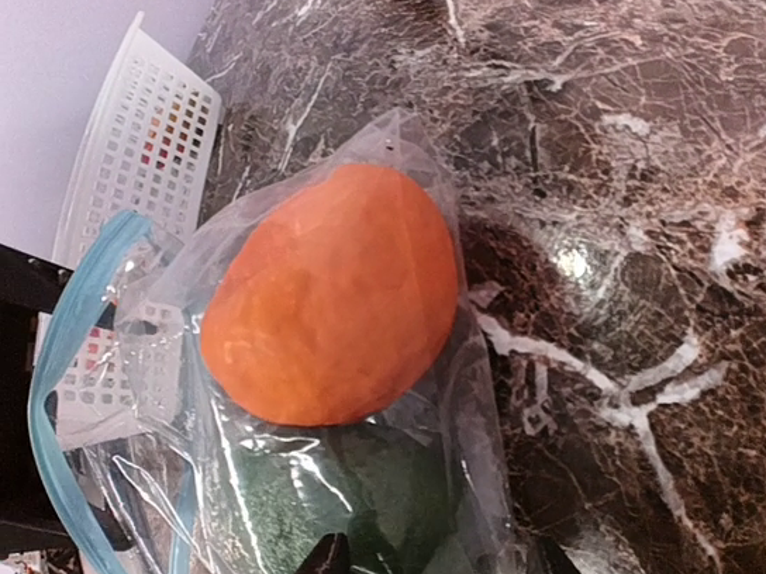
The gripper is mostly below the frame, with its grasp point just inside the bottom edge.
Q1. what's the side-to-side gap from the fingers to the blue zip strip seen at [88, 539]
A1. 130 mm left.

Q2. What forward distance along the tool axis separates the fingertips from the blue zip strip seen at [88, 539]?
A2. 21 mm.

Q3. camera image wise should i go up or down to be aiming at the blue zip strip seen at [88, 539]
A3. Down.

